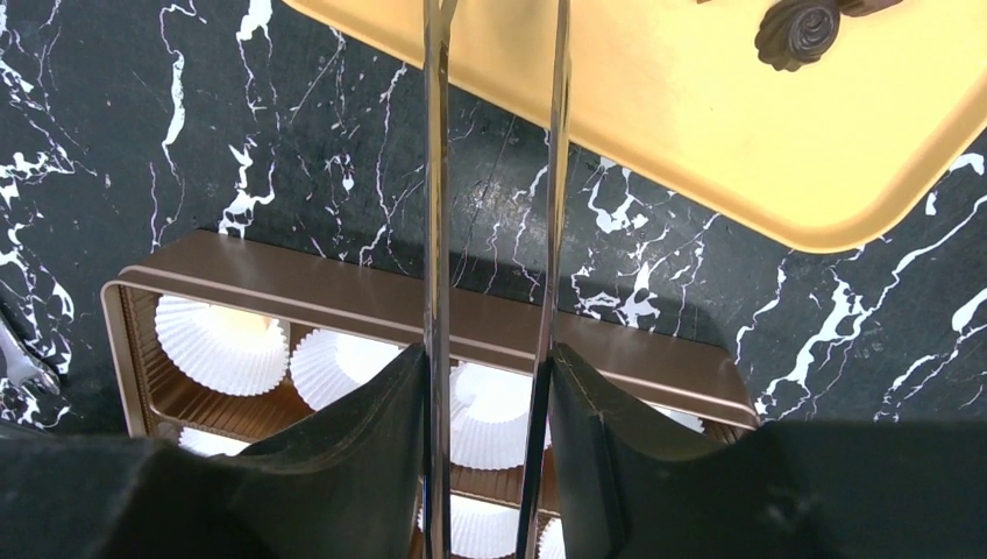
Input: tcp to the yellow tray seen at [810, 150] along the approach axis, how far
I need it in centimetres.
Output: 10.4 cm.
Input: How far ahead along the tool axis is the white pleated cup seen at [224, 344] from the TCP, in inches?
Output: 2.9 in.
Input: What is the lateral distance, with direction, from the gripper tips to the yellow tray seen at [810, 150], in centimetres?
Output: Right: 14.3 cm.
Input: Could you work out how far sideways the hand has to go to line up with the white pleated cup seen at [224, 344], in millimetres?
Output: Left: 146 mm.
